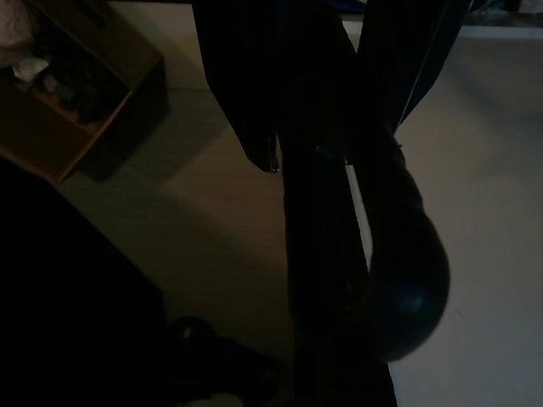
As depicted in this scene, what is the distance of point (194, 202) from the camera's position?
0.861m

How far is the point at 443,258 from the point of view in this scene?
5.0cm

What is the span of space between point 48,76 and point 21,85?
7.6 cm

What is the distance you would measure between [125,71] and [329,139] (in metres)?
0.587

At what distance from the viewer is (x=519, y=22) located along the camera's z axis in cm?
57.2

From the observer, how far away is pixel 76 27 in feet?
1.709

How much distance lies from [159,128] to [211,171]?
0.472 ft

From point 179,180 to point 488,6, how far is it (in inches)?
27.00

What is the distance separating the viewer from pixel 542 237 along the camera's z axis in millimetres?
241

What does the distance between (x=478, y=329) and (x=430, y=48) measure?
7.07 inches

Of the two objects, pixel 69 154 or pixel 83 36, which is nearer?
pixel 83 36

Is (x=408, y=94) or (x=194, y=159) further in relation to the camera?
(x=194, y=159)

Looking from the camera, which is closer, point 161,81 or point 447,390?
point 447,390

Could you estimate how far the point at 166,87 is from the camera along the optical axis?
72.0 centimetres

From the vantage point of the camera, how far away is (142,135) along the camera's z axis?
2.556 ft

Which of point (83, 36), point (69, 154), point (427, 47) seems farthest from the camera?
point (69, 154)

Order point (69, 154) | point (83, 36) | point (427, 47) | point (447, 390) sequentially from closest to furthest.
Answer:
1. point (427, 47)
2. point (447, 390)
3. point (83, 36)
4. point (69, 154)

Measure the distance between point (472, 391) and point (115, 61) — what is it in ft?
1.980

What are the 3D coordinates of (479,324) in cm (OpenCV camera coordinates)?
(11.4, 6.6, 18.9)

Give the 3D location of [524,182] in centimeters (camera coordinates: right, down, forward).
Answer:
(21.1, -1.8, 28.9)

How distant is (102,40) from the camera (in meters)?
0.553

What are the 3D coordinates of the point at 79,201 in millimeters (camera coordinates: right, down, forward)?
(-468, -5, 864)

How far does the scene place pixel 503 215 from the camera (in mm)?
257
